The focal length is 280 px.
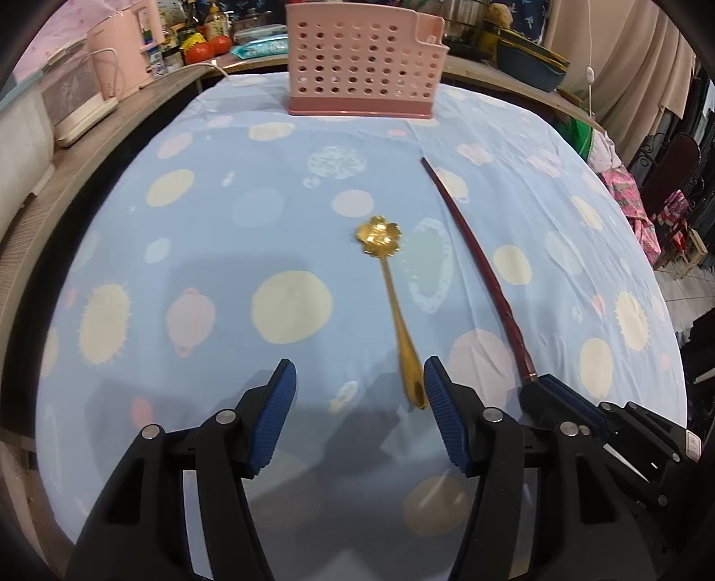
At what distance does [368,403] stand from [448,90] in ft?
1.637

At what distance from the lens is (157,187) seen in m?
0.200

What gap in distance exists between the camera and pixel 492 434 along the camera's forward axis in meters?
0.066

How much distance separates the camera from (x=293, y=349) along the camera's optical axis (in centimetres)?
14.0

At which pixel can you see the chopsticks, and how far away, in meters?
[484, 265], 0.174 meters

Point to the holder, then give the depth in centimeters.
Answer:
(364, 63), 22.6 centimeters

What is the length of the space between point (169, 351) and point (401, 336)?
136mm

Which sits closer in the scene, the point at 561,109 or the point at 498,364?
the point at 498,364

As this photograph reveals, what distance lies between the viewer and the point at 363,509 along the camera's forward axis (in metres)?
0.100

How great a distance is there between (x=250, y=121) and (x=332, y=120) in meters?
0.096

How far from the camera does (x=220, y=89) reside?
339 mm

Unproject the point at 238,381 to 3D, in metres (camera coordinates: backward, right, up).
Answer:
(-0.128, -0.062, -0.047)

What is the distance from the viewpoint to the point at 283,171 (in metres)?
0.211

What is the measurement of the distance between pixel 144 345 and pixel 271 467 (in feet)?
0.348

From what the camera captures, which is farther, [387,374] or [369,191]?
[369,191]

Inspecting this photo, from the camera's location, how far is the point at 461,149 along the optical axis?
0.253m

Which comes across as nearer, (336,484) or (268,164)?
(336,484)

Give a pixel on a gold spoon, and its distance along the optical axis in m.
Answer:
(393, 304), 0.157 m

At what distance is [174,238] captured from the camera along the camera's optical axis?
171 mm

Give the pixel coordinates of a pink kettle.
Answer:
(121, 54)

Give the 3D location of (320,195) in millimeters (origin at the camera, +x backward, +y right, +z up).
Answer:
(-197, -29, 71)
